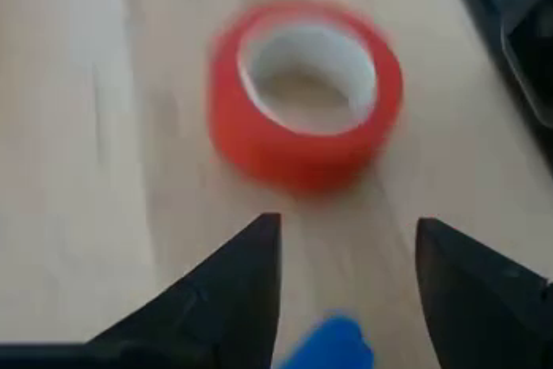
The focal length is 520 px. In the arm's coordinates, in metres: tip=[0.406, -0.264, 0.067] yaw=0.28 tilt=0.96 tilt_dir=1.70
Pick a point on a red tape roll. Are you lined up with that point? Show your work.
Red tape roll: at (303, 34)
Going straight down, the gripper lands at: (303, 306)
Gap right in the picture ≈ -0.006 m
Gap up in the picture ≈ 0.081 m
Picture right, in the arm's axes = (cos(yaw), sin(yaw)) = (cos(0.28), sin(0.28)) = (0.961, 0.276)
Picture up, in the arm's axes = (-sin(yaw), cos(yaw)) = (-0.276, 0.961)
Move = gap right · picture right + gap up · picture up = -0.006 · (0.961, 0.276) + 0.081 · (-0.276, 0.961) = (-0.028, 0.076) m
New position = tip + move = (0.406, -0.264) + (-0.028, 0.076) = (0.378, -0.188) m
Distance to move = √((-0.028)² + 0.076²) = 0.081 m
Lined up (within 0.02 m)? 0.081 ≥ 0.02, so no
